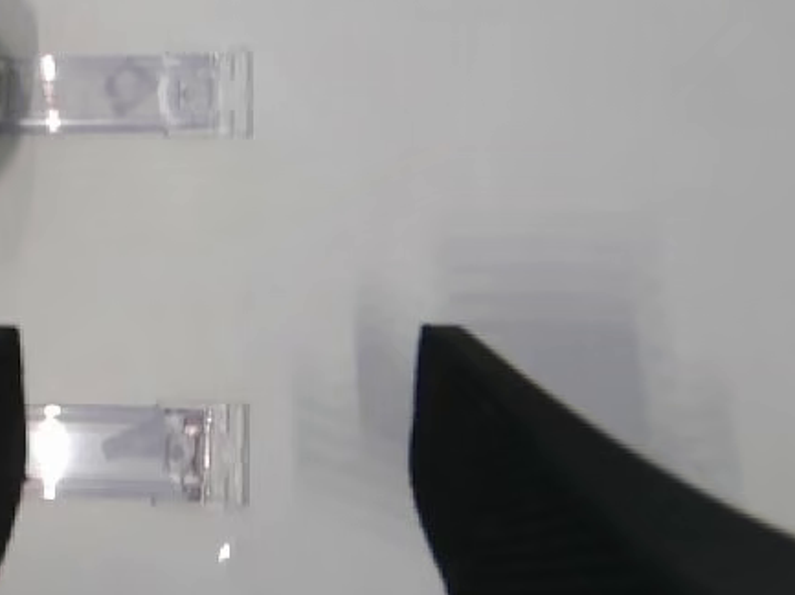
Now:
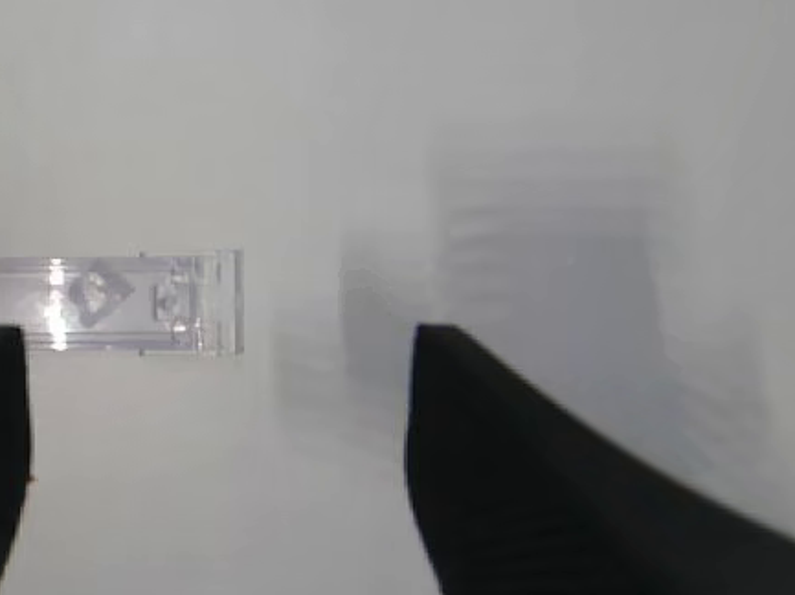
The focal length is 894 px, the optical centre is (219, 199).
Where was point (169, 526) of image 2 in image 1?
[189, 274]
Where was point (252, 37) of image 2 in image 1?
out of view
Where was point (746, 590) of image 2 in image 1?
on the gripper
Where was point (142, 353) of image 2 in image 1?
[166, 134]
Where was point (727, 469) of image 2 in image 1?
[662, 216]
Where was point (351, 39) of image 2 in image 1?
out of view
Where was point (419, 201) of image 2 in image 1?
[402, 6]
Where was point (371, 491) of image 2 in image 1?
[361, 242]
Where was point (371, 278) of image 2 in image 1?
[362, 69]
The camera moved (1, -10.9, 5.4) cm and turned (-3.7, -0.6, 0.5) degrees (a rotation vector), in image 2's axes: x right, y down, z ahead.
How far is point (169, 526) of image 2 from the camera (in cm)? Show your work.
In image 1: (189, 274)
Lens distortion: small
Without the rotation = (189, 274) rotated by (3.7, 0.6, -0.5) degrees = (199, 216)
Parallax in y = 216 − 526 = -310 px
Pixels from centre = 216 − 199 = 17 px
Depth = (focal length × move down − pixels from centre × move ahead) / parallax = (894 × (-10.9) − 17 × 5.4) / (-310) = (-9744.6 − 91.8) / (-310) = -9836.4 / (-310) = 31.7 cm
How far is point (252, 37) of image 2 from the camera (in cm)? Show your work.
In image 1: out of view, so can't triangulate
Estimated depth ≈ 33.9 cm
